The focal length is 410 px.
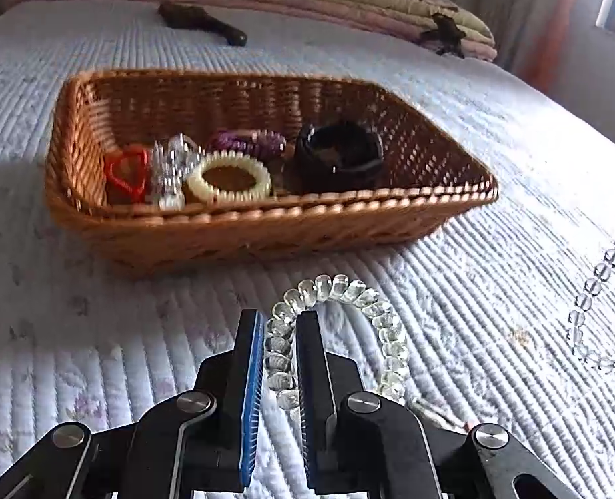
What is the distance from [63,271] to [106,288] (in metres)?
0.03

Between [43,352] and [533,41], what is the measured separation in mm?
2366

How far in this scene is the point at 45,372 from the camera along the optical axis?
0.505ft

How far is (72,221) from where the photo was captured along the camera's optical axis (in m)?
0.15

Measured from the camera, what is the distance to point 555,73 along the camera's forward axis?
1714 millimetres

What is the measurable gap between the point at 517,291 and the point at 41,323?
31.5 cm

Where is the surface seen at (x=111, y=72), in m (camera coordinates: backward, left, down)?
(-0.265, 0.148, -0.132)

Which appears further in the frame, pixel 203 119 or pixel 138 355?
pixel 203 119

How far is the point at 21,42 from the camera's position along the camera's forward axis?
472 millimetres

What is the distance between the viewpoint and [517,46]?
72.26 inches

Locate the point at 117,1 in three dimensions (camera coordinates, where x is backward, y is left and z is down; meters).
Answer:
(-0.829, 0.482, -0.627)

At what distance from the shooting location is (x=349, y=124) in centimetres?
30.7

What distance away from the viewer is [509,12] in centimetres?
182.7

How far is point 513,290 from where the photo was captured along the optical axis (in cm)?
28.8

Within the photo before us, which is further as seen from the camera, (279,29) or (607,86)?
(607,86)

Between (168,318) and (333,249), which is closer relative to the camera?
(168,318)

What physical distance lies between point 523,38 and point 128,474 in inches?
94.25

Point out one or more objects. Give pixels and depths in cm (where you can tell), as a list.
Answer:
- black cuff (337, 154)
- wicker basket (265, 227): 19.5 cm
- purple band (249, 140)
- clear bead necklace (598, 311)
- cream coil ring (227, 178)
- clear coil bracelet (359, 298)
